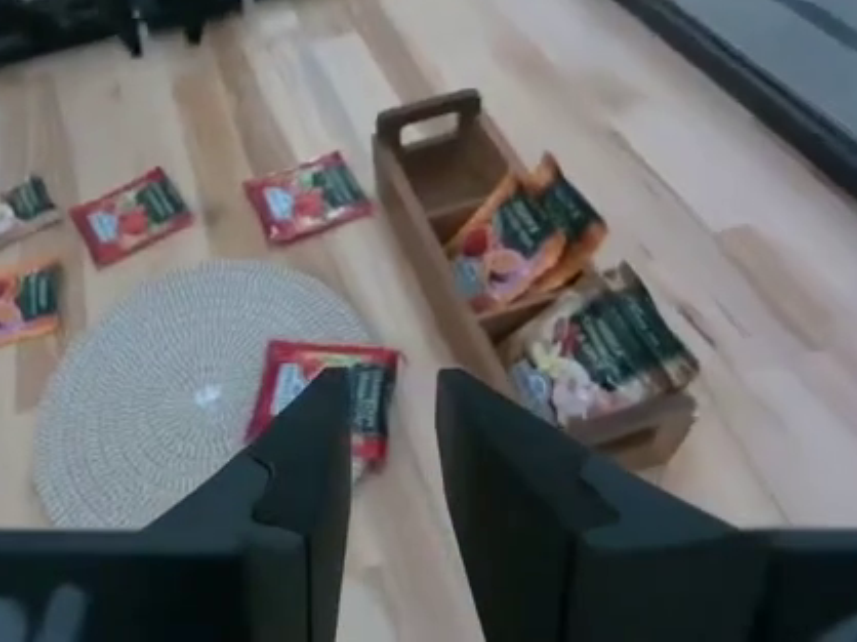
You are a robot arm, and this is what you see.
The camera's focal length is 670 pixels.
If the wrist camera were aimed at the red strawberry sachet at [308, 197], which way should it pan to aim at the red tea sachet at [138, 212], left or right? left
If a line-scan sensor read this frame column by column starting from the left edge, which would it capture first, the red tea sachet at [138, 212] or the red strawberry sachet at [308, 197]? the red tea sachet
